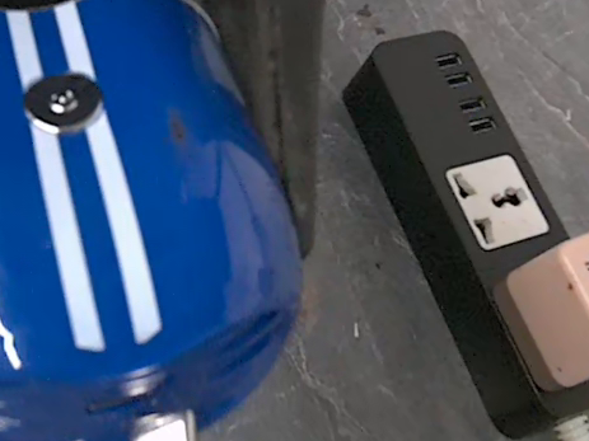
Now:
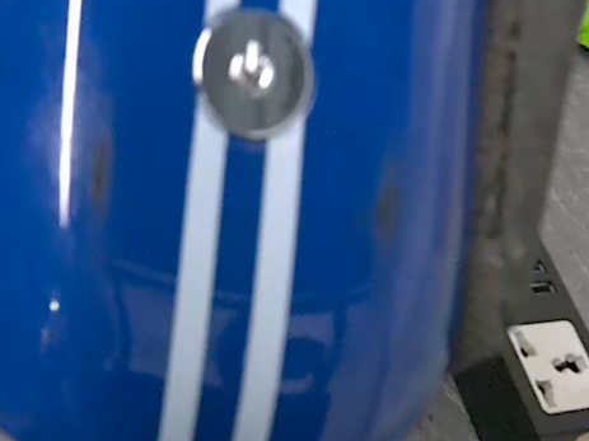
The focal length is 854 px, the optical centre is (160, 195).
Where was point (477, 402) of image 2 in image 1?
[422, 244]
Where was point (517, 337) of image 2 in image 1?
[454, 179]
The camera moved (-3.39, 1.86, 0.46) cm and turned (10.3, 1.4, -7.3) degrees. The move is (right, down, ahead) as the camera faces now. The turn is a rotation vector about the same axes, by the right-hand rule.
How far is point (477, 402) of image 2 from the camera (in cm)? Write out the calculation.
Match in image 1: (422, 244)
Lens distortion: small, but non-square pixels can throw off triangulation
Estimated depth ≈ 34.4 cm
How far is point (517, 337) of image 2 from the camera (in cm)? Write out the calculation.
Match in image 1: (454, 179)
Lens distortion: small, but non-square pixels can throw off triangulation
Estimated depth ≈ 33.9 cm
